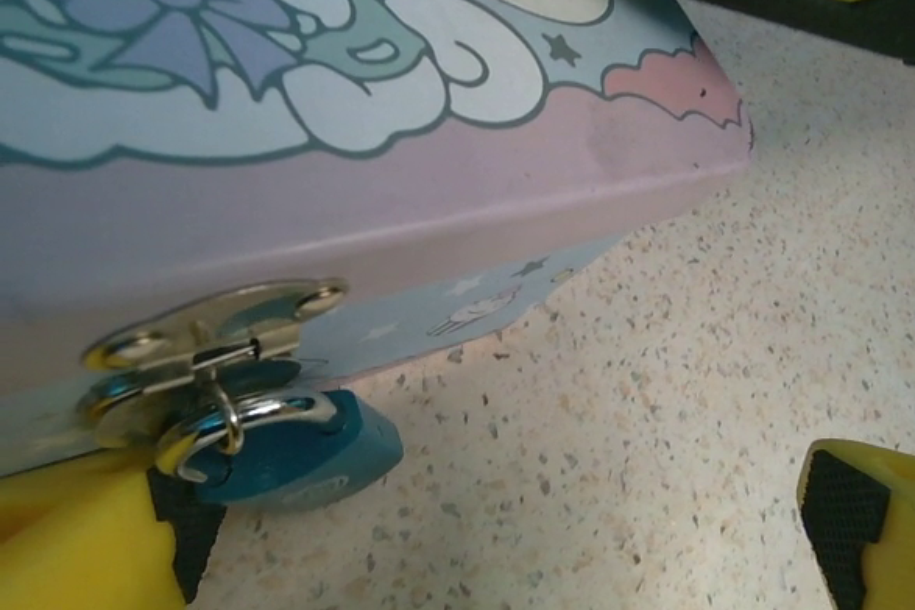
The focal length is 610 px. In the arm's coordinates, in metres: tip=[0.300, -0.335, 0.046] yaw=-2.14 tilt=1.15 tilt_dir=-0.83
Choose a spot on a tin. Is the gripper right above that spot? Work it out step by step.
Tin: at (468, 170)
Going straight down, the gripper lands at: (418, 509)
Offset right in the image ≈ -0.027 m (as if seen from straight overhead; perspective puts the point's pixel right of the landing spot)
Offset up in the image ≈ 0.017 m
Image right, in the arm's axes = (cos(yaw), sin(yaw)) = (cos(-2.14), sin(-2.14)) = (-0.539, -0.842)
Image up, in the arm's axes = (-sin(yaw), cos(yaw)) = (0.842, -0.539)
Move = offset right × image right + offset up × image up = -0.027 × (-0.539, -0.842) + 0.017 × (0.842, -0.539) = (0.029, 0.014) m
Target = tip + move = (0.300, -0.335) + (0.029, 0.014) = (0.329, -0.321) m
Length of the move = √(0.029² + 0.014²) = 0.032 m
Lined up (within 0.02 m)? 0.032 ≥ 0.02, so no
